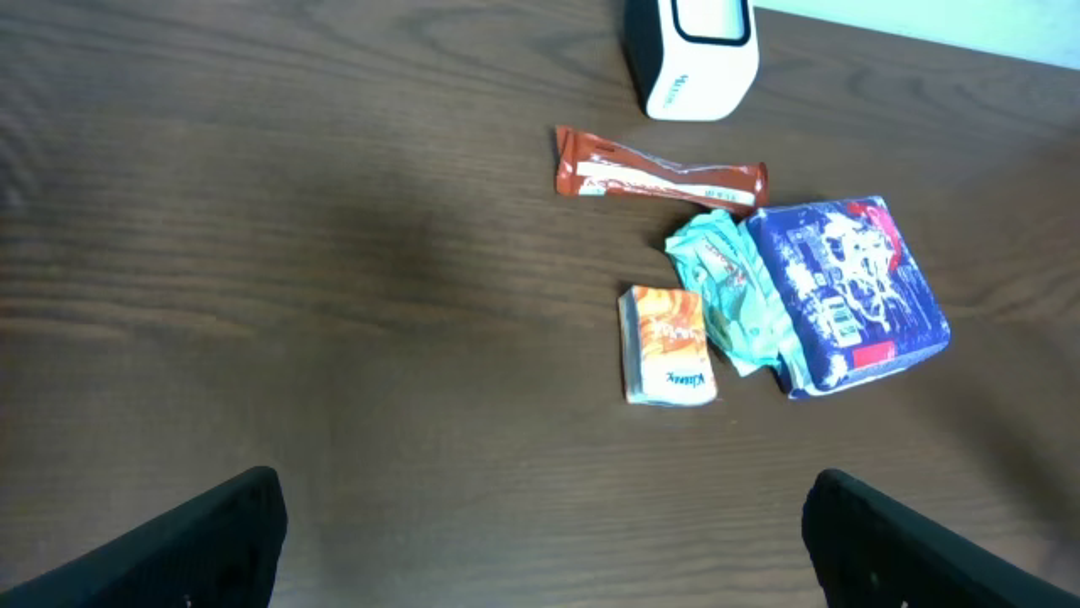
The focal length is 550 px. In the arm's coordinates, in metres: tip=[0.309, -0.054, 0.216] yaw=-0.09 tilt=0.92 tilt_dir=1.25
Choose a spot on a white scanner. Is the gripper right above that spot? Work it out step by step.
White scanner: pixel (692, 36)
Where the gripper would land: (418, 537)
Gap right in the picture ~ 0.156 m
Gap up in the picture ~ 0.343 m
Picture right, in the arm's axes = (cos(yaw), sin(yaw)) = (cos(-0.09), sin(-0.09)) = (0.996, -0.090)
Picture up, in the arm's axes = (-sin(yaw), cos(yaw)) = (0.090, 0.996)
Move = gap right * picture right + gap up * picture up = 0.156 * (0.996, -0.090) + 0.343 * (0.090, 0.996) = (0.186, 0.328) m
Goal = tip + move = (0.309, -0.054) + (0.186, 0.328) = (0.495, 0.274) m
Distance to move = sqrt(0.186**2 + 0.328**2) = 0.377 m
Lined up (within 0.02 m)? 0.377 >= 0.02, so no
